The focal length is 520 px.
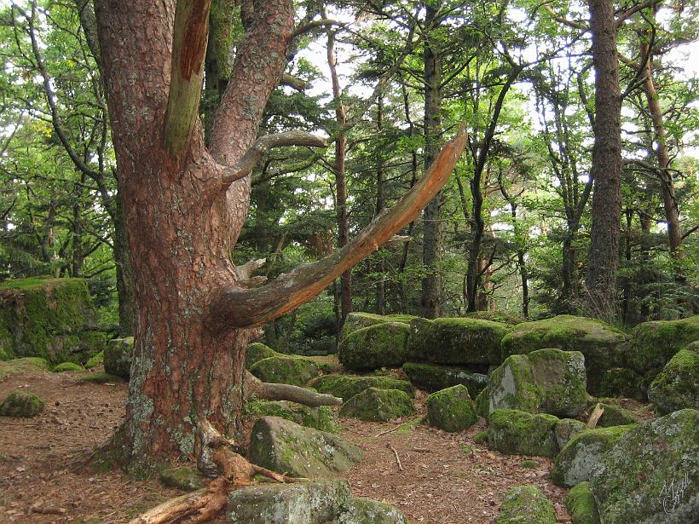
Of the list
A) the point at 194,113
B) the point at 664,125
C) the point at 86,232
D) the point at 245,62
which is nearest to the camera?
the point at 194,113

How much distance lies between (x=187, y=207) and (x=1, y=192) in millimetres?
15218

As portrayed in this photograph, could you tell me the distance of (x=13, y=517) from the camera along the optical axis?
3.23 meters

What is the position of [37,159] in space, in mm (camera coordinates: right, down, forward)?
(-12321, -4045, 20438)

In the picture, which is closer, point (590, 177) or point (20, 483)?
point (20, 483)

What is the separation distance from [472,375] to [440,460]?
104 inches

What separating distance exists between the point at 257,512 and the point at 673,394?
4.11 meters

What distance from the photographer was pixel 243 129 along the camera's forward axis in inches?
189

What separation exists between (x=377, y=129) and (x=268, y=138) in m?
13.0

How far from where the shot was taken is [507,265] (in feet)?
63.9

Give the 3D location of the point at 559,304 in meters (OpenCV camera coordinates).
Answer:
(4.99, 1.01, 12.27)

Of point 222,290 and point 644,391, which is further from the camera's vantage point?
point 644,391

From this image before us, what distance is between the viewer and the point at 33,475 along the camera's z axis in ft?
12.5

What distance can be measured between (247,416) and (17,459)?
1.81 meters

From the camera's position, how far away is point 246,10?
5.59 metres

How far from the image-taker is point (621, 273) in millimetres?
12219

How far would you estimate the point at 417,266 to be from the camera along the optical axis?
1383cm

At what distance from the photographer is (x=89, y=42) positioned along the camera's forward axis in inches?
440

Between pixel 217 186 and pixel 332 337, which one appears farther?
pixel 332 337

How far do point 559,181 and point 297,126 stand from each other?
9.99 metres

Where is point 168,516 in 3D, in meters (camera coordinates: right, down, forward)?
(-1.06, 1.49, 3.03)

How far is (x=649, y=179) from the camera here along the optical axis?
14.5 m

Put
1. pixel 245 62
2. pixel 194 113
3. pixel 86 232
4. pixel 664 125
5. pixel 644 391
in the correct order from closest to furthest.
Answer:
pixel 194 113
pixel 245 62
pixel 644 391
pixel 664 125
pixel 86 232
